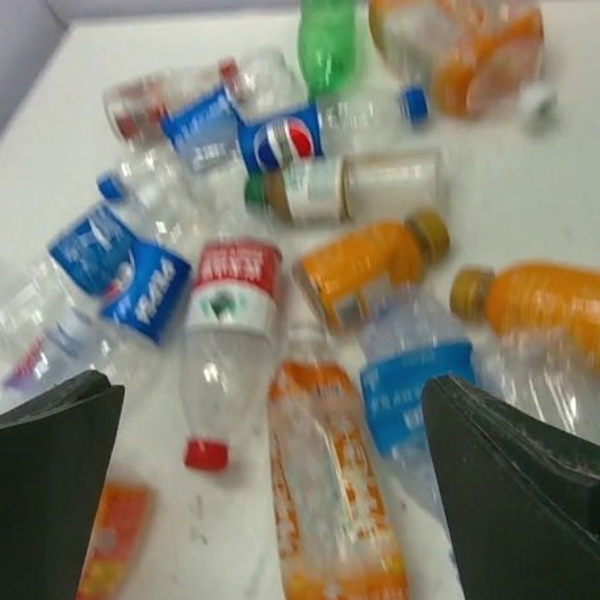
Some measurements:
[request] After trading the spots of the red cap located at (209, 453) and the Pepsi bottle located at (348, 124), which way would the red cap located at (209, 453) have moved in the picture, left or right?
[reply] right
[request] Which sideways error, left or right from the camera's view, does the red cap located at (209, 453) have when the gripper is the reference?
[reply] left
